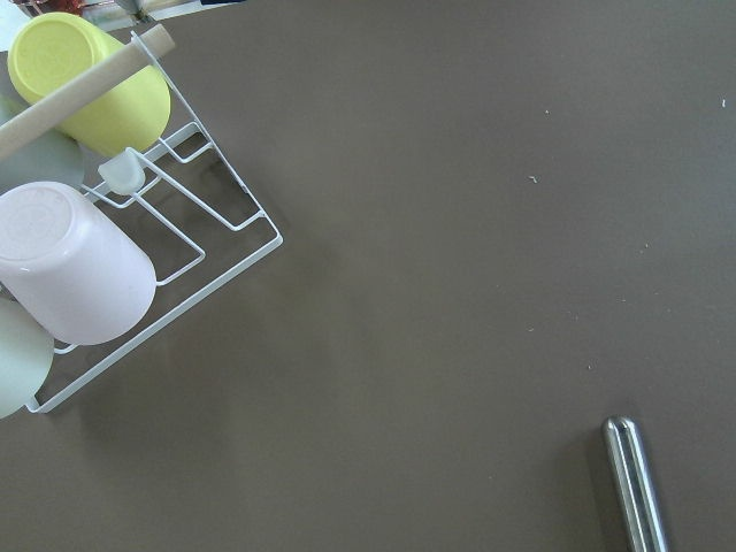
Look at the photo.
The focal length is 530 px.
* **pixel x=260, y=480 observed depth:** 388 millimeters.
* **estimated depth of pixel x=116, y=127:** 344 millimeters.
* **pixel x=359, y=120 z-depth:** 460 millimeters.
